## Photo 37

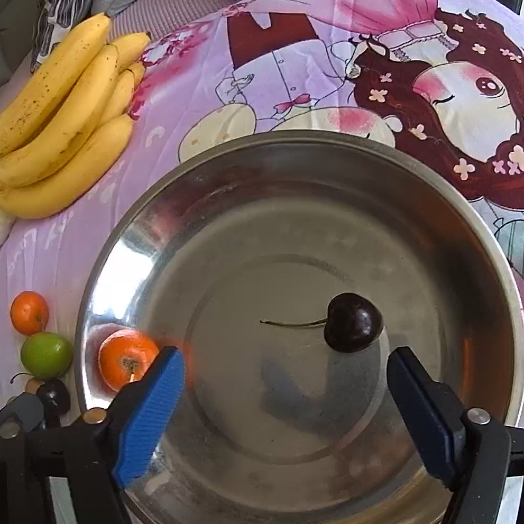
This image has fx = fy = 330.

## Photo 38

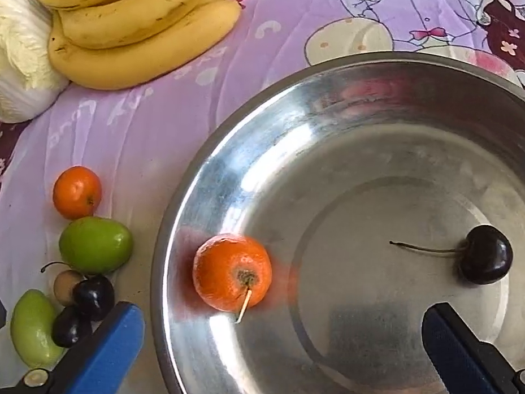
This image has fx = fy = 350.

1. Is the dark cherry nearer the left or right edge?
left
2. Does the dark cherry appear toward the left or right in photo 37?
right
